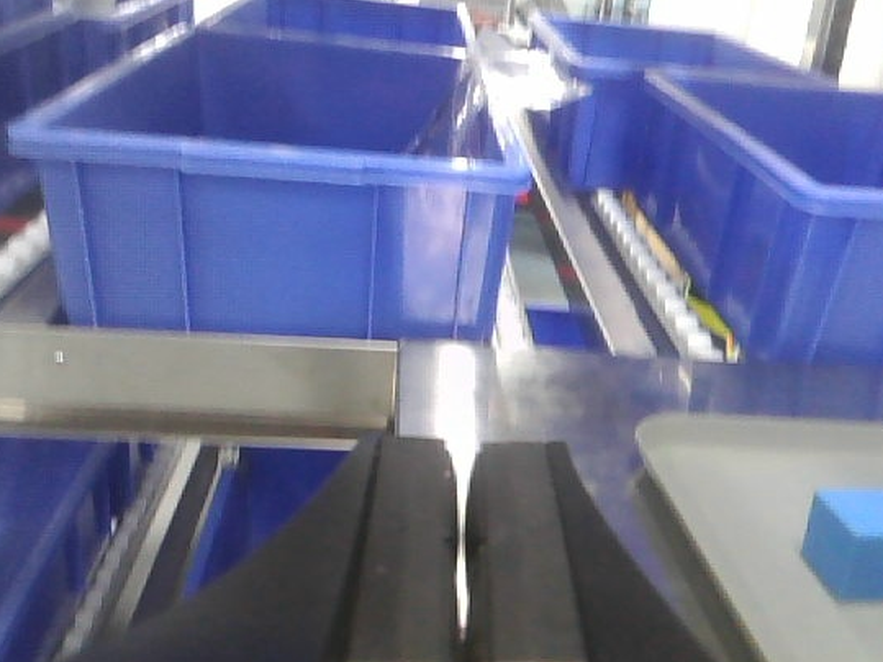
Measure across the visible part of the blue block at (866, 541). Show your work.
Actual size ≈ 4.7 cm
Endpoints: (866, 489), (866, 600)
Size in the image = 600 − 489 = 111 px
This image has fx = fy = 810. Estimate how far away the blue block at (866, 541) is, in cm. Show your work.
Depth = focal length × actual size ÷ size in the image = 810 × 4.7 ÷ 111 = 34.3 cm
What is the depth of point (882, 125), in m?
1.00
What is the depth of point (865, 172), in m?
1.02
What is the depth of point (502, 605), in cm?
8.2
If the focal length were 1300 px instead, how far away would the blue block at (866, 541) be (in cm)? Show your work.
Depth = focal length × actual size ÷ size in the image = 1300 × 4.7 ÷ 111 = 55.0 cm
